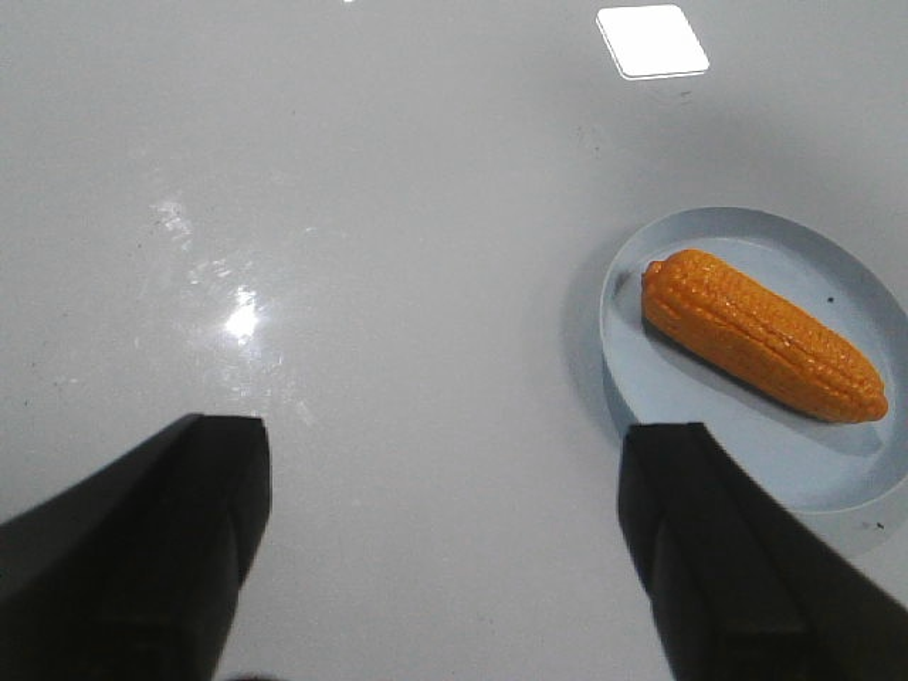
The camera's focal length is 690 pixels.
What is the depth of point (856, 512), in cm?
35.7
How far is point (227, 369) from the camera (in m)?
0.361
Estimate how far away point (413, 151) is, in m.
0.449
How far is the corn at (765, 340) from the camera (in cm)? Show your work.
Actual size: about 4.7 cm
Endpoints: (742, 379), (789, 303)
Size in the image = sqrt((789 - 742)^2 + (379 - 303)^2) = 89 px
Depth = focal length * actual size / size in the image = 690 * 4.7 / 89 = 36.4 cm
